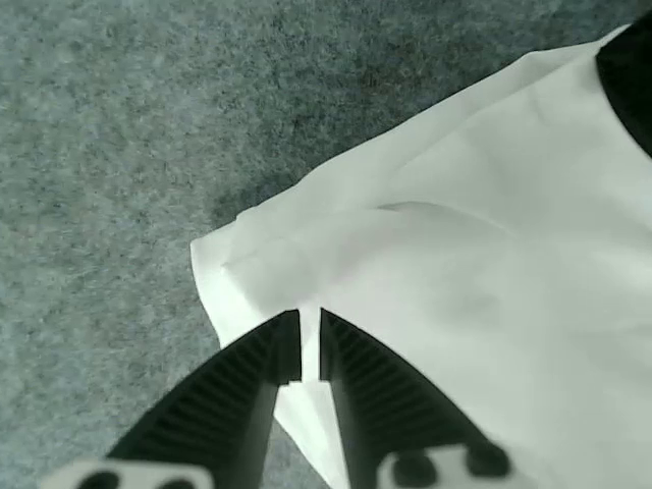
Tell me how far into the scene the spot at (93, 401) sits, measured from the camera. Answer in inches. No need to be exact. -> 8
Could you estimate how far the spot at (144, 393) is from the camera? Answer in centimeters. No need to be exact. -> 19
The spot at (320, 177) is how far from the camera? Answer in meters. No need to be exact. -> 0.16
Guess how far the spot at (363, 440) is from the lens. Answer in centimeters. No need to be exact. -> 8
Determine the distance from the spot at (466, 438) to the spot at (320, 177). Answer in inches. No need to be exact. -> 4
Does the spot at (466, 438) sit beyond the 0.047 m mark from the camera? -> Yes.
